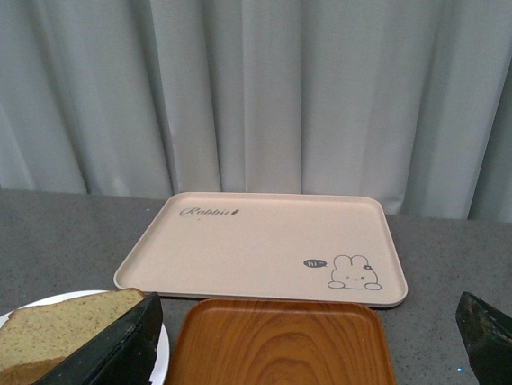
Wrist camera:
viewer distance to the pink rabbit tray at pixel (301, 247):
0.537m
